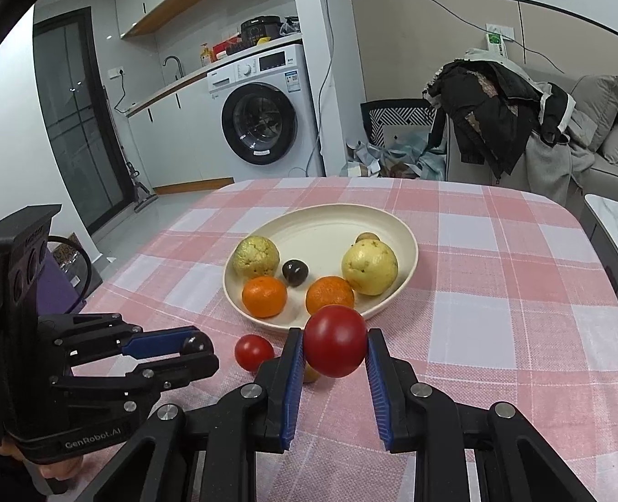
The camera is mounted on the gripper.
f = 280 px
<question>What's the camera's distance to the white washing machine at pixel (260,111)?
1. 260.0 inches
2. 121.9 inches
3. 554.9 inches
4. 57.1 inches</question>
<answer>4</answer>
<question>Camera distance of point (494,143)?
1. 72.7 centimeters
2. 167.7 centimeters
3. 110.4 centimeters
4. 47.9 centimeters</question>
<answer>1</answer>
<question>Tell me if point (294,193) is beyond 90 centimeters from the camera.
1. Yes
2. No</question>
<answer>2</answer>
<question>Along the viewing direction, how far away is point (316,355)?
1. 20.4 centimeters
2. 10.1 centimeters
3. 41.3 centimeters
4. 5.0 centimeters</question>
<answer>2</answer>
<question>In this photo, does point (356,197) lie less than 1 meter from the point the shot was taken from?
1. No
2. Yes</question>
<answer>2</answer>
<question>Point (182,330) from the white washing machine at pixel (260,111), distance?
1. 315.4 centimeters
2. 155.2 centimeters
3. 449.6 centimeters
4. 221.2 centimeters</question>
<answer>2</answer>
